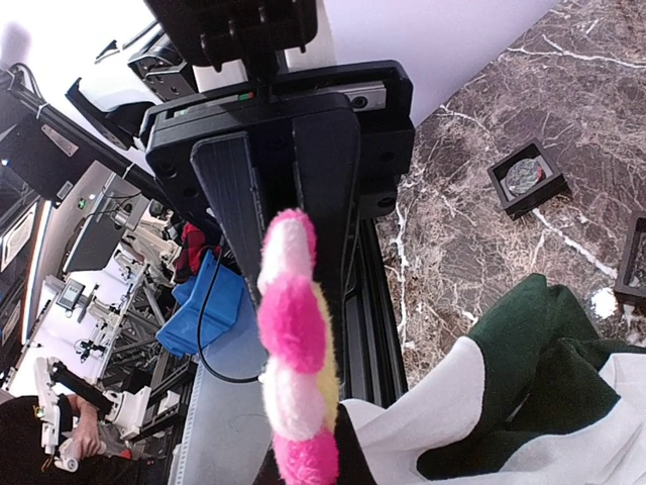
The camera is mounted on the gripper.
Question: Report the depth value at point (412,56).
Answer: 20.0 in

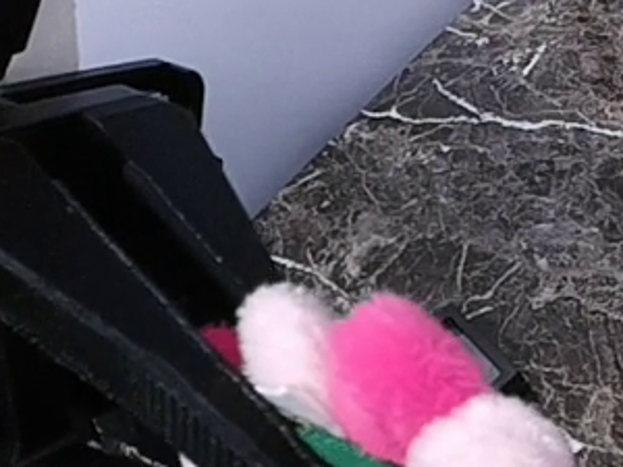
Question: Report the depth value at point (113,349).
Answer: 3.3 in

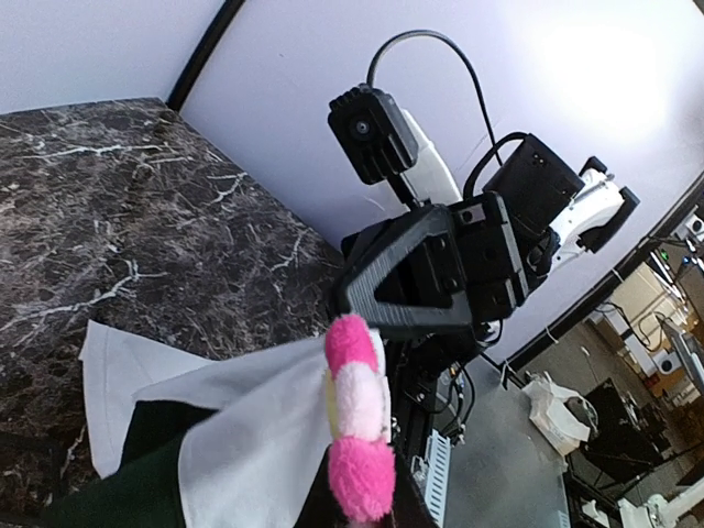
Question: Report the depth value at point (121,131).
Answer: 22.0 in

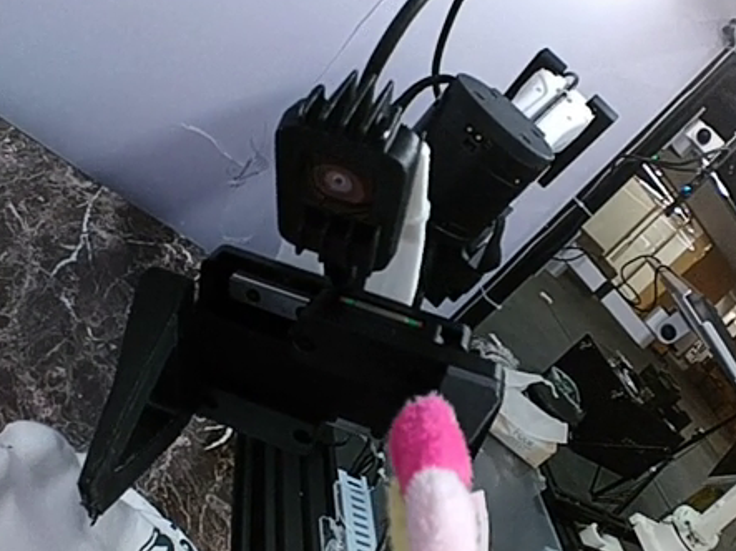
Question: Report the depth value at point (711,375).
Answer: 168.9 in

